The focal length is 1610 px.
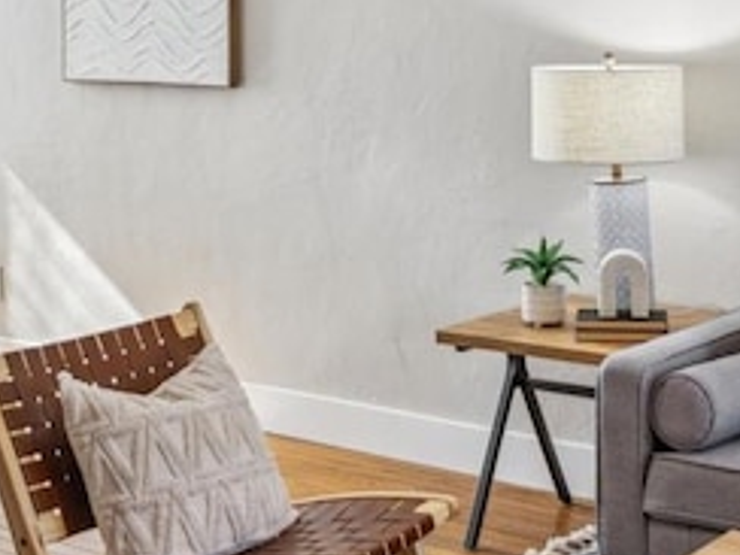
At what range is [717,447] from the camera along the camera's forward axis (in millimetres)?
2240

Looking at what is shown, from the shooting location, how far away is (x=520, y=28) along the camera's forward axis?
291cm

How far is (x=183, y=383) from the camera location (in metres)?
2.04

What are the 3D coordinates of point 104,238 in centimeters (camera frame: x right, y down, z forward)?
(-59, -9, 362)

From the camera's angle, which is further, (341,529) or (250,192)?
(250,192)

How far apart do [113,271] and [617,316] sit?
1.42 metres

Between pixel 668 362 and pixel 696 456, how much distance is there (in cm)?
15

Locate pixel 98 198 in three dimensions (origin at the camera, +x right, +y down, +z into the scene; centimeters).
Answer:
(-61, -18, 362)

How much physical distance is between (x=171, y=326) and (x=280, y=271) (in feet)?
3.84

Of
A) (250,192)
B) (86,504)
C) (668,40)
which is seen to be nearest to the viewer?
(86,504)

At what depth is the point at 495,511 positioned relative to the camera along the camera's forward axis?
2.80 meters

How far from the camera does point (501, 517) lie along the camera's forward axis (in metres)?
2.76

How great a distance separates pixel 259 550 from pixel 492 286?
1.15 metres

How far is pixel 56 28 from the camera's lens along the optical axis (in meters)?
3.64

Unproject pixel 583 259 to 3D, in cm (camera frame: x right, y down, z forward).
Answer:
(38, -3, 287)

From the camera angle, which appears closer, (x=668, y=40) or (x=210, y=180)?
(x=668, y=40)

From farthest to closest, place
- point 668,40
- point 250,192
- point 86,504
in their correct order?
point 250,192
point 668,40
point 86,504

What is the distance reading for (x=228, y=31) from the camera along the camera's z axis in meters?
3.31

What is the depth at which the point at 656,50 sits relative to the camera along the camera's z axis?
2753 millimetres

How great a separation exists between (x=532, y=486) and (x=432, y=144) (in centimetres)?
67

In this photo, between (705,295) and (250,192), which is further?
(250,192)

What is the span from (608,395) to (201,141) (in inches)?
55.2

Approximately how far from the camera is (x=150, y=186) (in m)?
3.51
